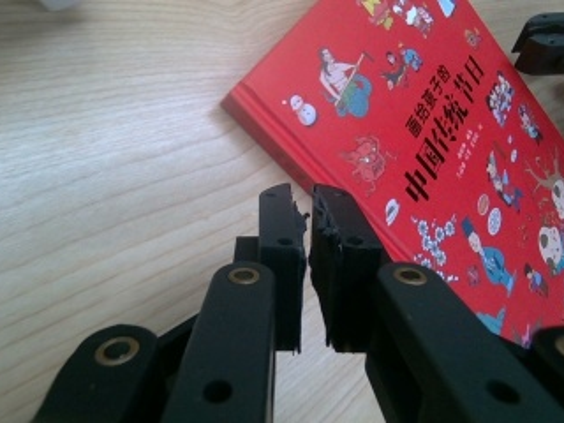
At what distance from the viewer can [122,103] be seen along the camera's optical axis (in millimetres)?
129

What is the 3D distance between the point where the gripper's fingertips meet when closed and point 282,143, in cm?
4.6

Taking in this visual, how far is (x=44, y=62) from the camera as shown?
0.12m

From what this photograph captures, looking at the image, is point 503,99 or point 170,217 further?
point 503,99

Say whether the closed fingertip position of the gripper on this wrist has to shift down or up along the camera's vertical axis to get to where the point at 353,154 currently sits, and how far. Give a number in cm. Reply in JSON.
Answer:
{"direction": "up", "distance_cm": 2.7}

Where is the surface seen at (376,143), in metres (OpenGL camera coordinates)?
(0.042, 0.030, -0.174)

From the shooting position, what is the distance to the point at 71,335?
110mm

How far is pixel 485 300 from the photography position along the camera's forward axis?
0.645ft

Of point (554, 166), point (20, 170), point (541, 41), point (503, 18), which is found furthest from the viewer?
point (503, 18)

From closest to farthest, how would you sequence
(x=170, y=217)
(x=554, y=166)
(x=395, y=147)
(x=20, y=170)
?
(x=20, y=170) → (x=170, y=217) → (x=395, y=147) → (x=554, y=166)

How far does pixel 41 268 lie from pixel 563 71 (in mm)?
301

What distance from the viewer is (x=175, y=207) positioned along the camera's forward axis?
5.22 inches

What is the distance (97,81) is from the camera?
0.13 m

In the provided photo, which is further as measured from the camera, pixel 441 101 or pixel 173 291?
pixel 441 101

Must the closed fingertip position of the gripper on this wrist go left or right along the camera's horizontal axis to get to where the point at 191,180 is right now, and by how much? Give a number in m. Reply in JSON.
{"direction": "left", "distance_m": 0.038}

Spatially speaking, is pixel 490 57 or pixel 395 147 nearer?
pixel 395 147

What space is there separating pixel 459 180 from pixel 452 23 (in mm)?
95

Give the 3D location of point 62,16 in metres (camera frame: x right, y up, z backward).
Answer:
(-0.073, 0.065, -0.123)

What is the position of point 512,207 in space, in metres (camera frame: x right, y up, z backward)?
(0.131, 0.002, -0.223)

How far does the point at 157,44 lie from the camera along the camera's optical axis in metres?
0.14

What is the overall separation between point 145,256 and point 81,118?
49mm

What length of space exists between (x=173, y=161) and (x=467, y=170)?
0.508ft

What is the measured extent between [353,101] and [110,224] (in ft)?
0.37

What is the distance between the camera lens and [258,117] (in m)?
0.14

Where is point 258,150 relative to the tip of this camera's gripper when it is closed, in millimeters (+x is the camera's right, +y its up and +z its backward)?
(-14, 26, -42)

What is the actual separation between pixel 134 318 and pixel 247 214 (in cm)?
5.4

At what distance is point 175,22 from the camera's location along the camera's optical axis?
0.14m
